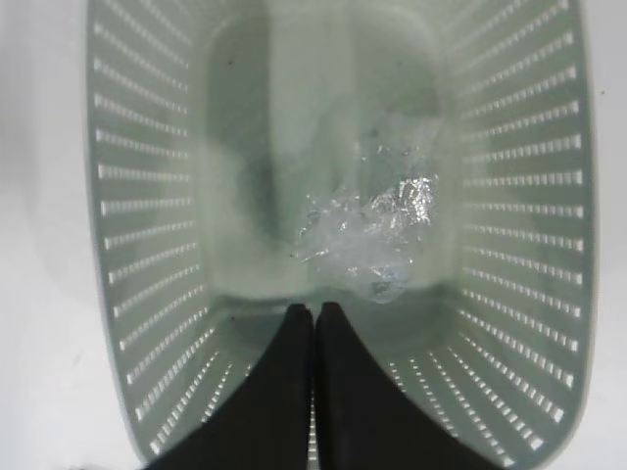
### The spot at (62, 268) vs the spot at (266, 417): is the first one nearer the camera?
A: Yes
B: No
B

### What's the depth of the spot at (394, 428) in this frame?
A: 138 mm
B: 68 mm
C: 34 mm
B

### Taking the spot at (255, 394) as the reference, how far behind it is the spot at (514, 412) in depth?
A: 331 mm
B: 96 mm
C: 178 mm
B

